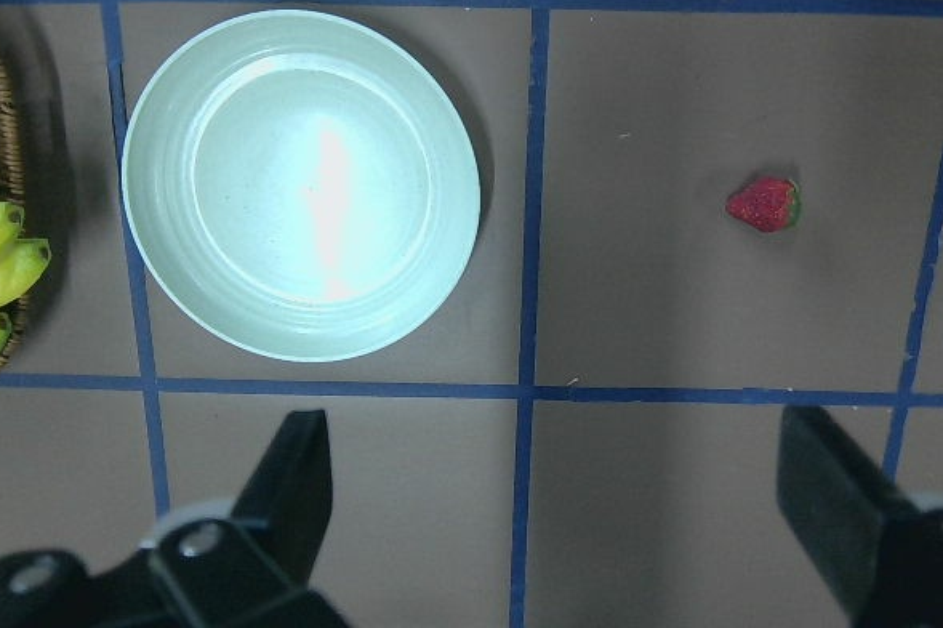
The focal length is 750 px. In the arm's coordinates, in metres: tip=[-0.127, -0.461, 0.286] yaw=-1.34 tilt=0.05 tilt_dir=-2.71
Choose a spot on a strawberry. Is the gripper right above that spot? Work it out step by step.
Strawberry: pixel (766, 204)
Spot straight below the gripper: (525, 184)
Gap right in the picture ≈ 0.132 m
Gap up in the picture ≈ -0.008 m
Picture right, in the arm's axes = (cos(yaw), sin(yaw)) = (cos(-1.34), sin(-1.34)) = (0.229, -0.973)
Picture up, in the arm's axes = (-sin(yaw), cos(yaw)) = (0.973, 0.229)
Move = gap right · picture right + gap up · picture up = 0.132 · (0.229, -0.973) + (-0.008) · (0.973, 0.229) = (0.022, -0.130) m
Goal = tip + move = (-0.127, -0.461) + (0.022, -0.130) = (-0.105, -0.591) m
Length of the move = √(0.022² + (-0.130)²) = 0.132 m
Lined up (within 0.02 m)? 0.132 ≥ 0.02, so no
